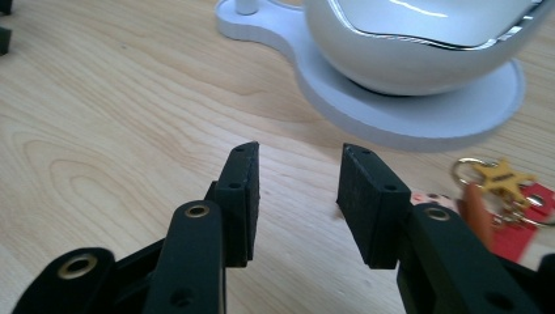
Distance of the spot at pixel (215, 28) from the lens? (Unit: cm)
Roughly 26.7 cm.

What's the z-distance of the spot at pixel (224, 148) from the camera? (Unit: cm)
Depth: 18.8 cm.

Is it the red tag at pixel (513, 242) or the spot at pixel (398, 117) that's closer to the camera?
The red tag at pixel (513, 242) is nearer.

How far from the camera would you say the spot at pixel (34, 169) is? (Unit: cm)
About 18.0 cm from the camera.

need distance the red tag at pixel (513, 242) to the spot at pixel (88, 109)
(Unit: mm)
It comes to 282 mm.

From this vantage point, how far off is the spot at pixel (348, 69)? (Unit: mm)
Around 168 mm.

